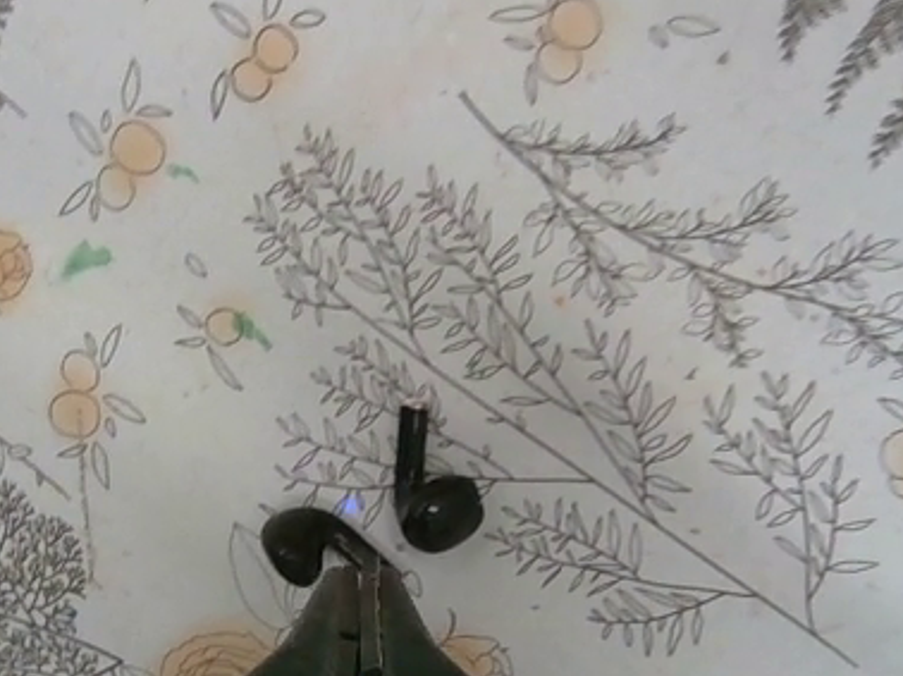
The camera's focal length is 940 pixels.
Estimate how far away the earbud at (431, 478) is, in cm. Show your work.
Actual size ≈ 1.6 cm
Edges: (395, 478), (469, 478)
Size in the image = 469 − 395 = 74 px
Depth = focal length × actual size ÷ size in the image = 940 × 1.6 ÷ 74 = 20.3 cm
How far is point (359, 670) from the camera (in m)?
0.102
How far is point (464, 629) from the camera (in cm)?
20.4
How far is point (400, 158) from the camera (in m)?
0.192
